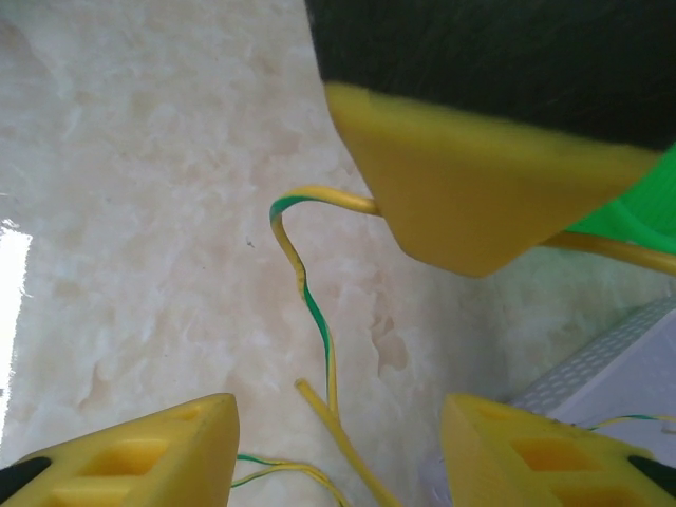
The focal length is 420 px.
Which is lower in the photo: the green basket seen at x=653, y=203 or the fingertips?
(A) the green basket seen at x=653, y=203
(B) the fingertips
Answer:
B
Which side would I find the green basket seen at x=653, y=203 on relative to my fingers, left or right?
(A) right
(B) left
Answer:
A
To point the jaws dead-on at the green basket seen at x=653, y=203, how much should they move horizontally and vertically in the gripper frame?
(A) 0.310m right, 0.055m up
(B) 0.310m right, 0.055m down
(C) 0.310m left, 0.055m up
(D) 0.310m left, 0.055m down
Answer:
B
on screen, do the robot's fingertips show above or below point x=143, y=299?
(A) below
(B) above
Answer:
A
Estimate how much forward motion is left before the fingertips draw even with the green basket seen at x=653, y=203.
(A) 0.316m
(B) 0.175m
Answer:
A
